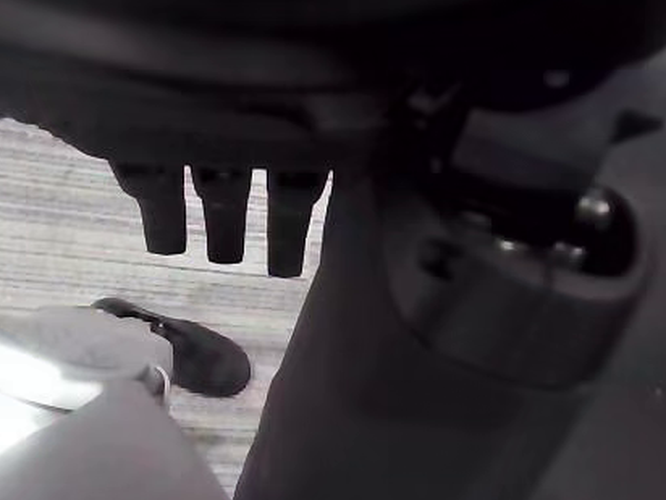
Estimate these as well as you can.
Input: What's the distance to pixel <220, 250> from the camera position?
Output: 15.6 centimeters
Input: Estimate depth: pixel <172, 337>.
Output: 51.6 centimeters
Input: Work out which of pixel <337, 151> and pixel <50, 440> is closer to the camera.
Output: pixel <337, 151>
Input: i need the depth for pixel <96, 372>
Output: 20.9 centimeters
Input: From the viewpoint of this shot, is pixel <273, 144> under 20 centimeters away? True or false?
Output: true
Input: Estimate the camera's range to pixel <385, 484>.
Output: 7.1 centimeters
